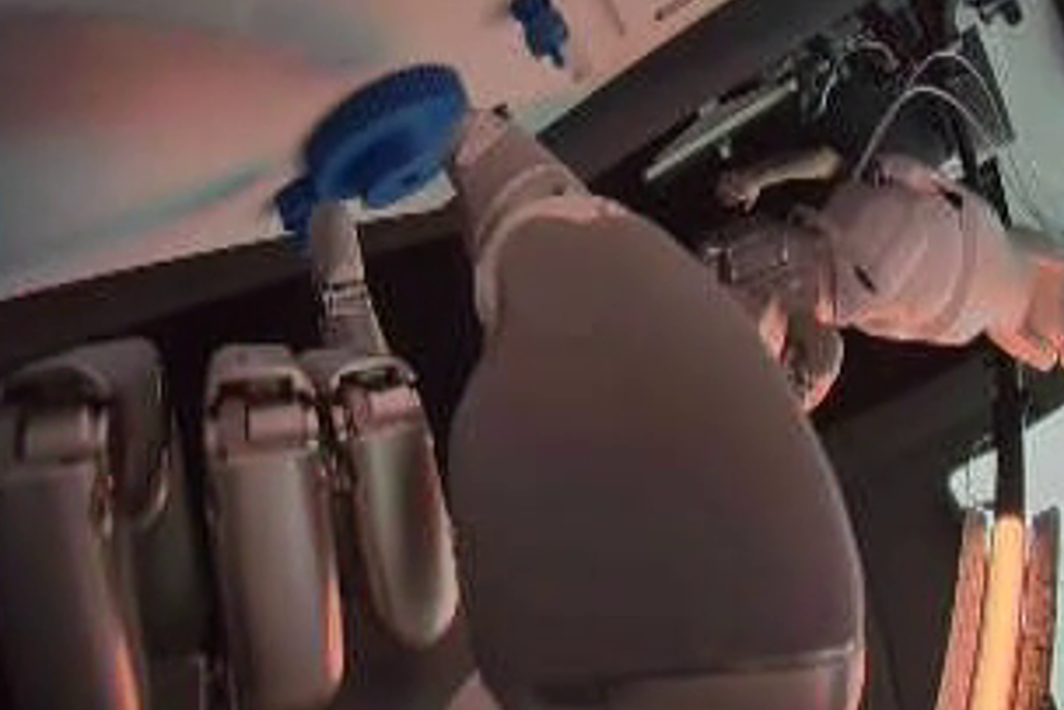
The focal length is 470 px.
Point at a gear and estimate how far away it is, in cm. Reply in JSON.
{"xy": [379, 138], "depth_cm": 14.8}
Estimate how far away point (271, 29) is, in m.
0.092
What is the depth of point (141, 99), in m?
0.085
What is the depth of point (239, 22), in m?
0.084
